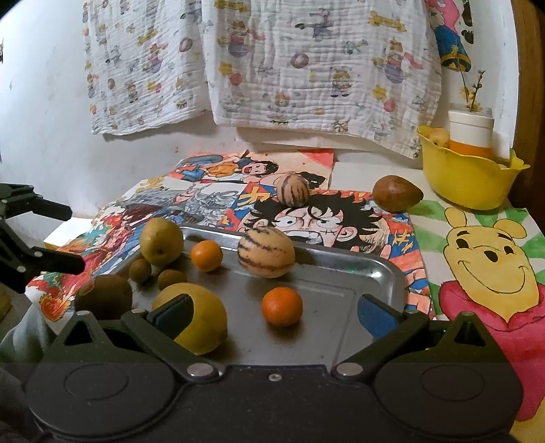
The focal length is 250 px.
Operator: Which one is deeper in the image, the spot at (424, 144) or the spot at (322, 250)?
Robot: The spot at (424, 144).
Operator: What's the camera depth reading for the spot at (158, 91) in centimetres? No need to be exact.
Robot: 53 cm.
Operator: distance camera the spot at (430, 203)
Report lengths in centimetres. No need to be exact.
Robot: 36 cm.
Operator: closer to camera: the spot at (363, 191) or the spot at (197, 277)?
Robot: The spot at (197, 277).
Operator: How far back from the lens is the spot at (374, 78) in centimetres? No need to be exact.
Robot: 38 cm.
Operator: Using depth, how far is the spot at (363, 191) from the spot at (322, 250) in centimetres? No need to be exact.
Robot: 19 cm.
